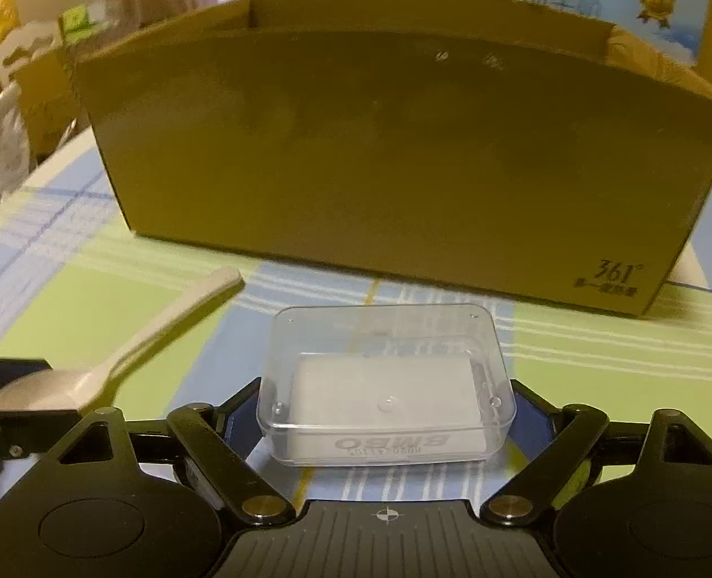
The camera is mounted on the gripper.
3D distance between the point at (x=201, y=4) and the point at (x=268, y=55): 61 inches
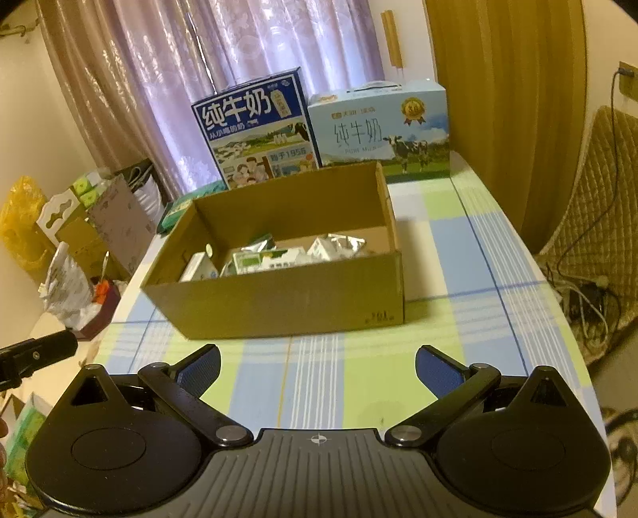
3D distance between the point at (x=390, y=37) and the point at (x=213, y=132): 29 inches
